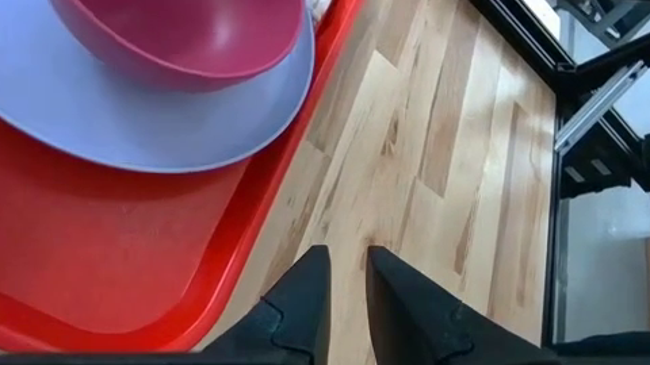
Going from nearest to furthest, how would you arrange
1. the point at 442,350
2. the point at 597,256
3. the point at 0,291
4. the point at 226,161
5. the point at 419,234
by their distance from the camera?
the point at 442,350 < the point at 0,291 < the point at 226,161 < the point at 419,234 < the point at 597,256

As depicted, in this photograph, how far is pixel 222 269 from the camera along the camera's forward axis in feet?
0.879

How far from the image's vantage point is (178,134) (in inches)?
11.08

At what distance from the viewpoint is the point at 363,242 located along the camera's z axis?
1.201 ft

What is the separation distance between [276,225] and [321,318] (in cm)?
25.0

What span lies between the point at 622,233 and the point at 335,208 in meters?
3.290

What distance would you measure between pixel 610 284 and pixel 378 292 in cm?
314.5

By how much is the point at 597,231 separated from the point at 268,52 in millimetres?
3070

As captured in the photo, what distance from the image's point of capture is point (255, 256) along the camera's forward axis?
0.999 ft

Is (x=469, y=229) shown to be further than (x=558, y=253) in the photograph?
No

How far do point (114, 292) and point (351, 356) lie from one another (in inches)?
6.95

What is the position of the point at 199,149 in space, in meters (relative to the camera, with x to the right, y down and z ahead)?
(-0.080, -0.021, 0.278)

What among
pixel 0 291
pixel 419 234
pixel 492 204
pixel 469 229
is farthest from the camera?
pixel 492 204

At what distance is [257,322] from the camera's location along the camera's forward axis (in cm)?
6.7

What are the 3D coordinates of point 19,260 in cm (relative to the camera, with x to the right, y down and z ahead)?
(-15.9, 4.0, 22.1)

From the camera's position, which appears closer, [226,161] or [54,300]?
[54,300]

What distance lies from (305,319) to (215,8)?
0.285 meters

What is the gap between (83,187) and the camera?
0.817 ft

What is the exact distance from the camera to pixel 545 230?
0.545 metres

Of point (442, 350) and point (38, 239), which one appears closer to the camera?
point (442, 350)

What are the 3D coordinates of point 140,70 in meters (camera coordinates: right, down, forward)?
(-0.095, -0.057, 0.223)

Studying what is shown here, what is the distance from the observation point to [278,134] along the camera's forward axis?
299 mm

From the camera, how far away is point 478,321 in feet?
0.224
